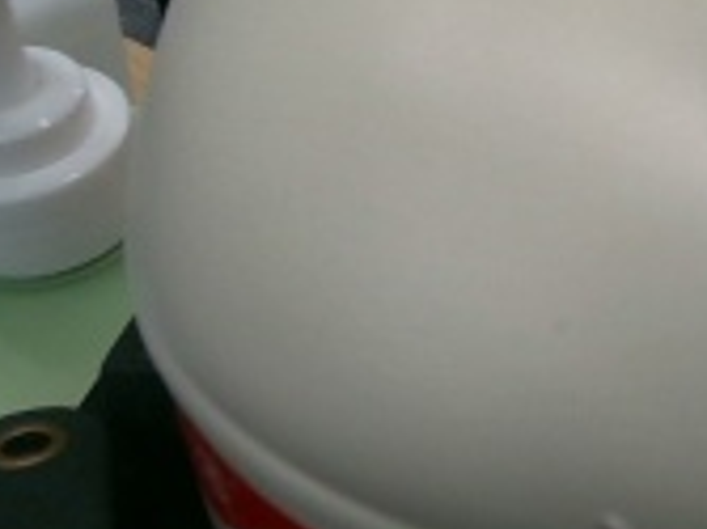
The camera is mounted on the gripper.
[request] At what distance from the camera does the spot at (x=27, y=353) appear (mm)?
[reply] About 154 mm from the camera.
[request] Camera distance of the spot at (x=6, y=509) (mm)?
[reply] Close to 71 mm.
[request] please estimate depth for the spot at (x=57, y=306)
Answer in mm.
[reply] Estimated at 159 mm.
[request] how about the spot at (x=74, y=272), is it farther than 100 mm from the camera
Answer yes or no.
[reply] yes
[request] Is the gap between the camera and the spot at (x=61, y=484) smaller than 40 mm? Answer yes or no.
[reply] no
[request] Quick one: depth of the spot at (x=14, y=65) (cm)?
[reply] About 14.8 cm from the camera.
